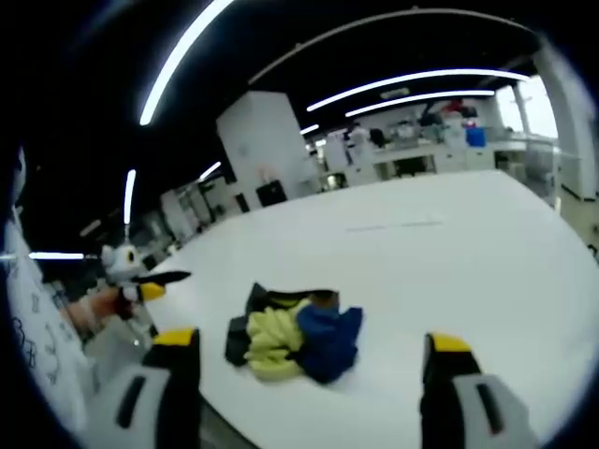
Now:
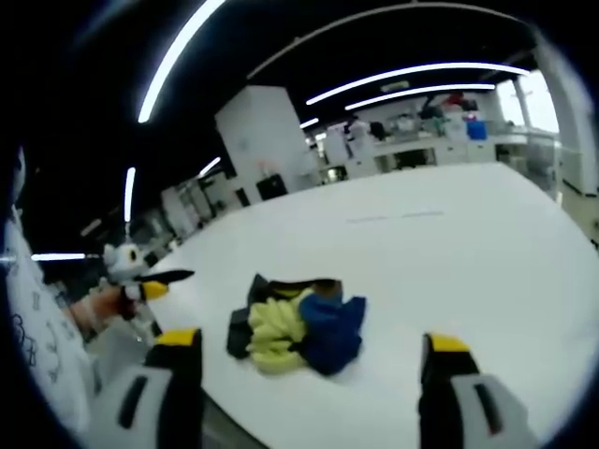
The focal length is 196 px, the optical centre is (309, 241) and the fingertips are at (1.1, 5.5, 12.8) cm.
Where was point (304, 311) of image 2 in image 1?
[302, 321]
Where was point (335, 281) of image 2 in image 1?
[332, 292]
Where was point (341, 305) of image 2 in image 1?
[338, 316]
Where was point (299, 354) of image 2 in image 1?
[296, 363]
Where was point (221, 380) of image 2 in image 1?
[219, 386]
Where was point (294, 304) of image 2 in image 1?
[292, 314]
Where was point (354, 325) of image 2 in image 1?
[350, 336]
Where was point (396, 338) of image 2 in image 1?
[392, 347]
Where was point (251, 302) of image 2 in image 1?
[249, 311]
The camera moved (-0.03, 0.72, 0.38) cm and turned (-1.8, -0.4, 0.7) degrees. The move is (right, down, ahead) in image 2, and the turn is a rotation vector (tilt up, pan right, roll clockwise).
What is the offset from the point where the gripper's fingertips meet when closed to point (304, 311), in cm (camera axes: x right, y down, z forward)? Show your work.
Same point in image 1: (302, 321)
Lens distortion: small
With the camera's turn undone = (302, 321) rotated by (1.8, 0.4, -0.7) degrees = (304, 314)
Disparity in y = 314 - 311 = 3 px, too small to triangulate
Estimated depth ≈ 23.5 cm
Right of the camera ≈ -0.6 cm
Down from the camera ≈ 8.7 cm
Offset = (right, down, depth) - fingertips = (-0.6, 8.7, 23.5) - (1.1, 5.5, 12.8) = (-1.7, 3.2, 10.7) cm
Between the fingers? no
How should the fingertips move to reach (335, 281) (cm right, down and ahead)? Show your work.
Same point in image 1: (332, 292)
Lens distortion: small
With the camera's turn undone = (332, 292) rotated by (1.8, 0.4, -0.7) degrees = (334, 285)
Disparity in y = 285 - 281 = 4 px, too small to triangulate
Estimated depth ≈ 27.6 cm
Right of the camera ≈ 3.8 cm
Down from the camera ≈ 5.7 cm
Offset = (right, down, depth) - fingertips = (3.8, 5.7, 27.6) - (1.1, 5.5, 12.8) = (2.7, 0.2, 14.8) cm
Between the fingers? no
